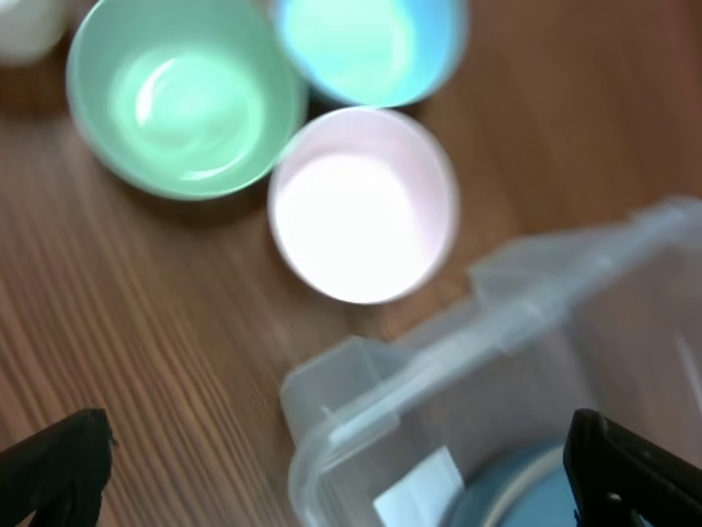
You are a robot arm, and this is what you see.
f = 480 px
Q1. In gripper-forward terms, how far away is the pale green bowl near (x=186, y=87) from the tips?
A1. The pale green bowl near (x=186, y=87) is 24.9 cm ahead.

Q2. In this wrist-cam shot, is the pale green bowl near (x=186, y=87) on the left or the right side of the fingers?
A2. It's left for the pale green bowl near (x=186, y=87).

Q3. How should the TCP move, along its own three axes, to reach the light blue bowl near (x=375, y=49)?
A3. 2.3 cm right, 6.2 cm up and 30.2 cm forward, gripper frame.

